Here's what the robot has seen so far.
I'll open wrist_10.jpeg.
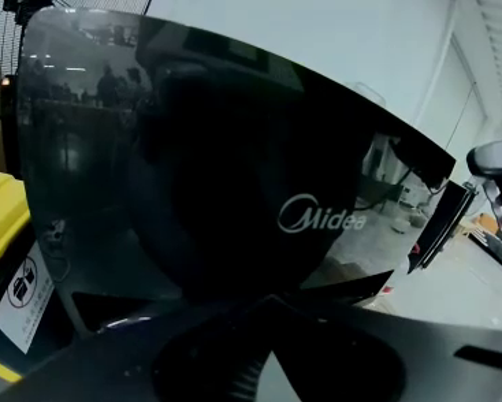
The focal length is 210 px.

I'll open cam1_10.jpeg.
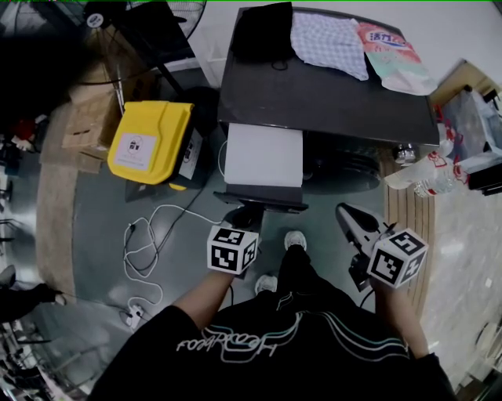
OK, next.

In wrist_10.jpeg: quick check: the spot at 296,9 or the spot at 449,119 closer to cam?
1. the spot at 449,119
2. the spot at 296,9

2.

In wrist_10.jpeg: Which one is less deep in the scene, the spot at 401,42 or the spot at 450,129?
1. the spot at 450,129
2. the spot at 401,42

2.

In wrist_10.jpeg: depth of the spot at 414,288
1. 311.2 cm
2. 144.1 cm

2.

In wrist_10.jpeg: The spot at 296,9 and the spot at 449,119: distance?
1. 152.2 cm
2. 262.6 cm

2.

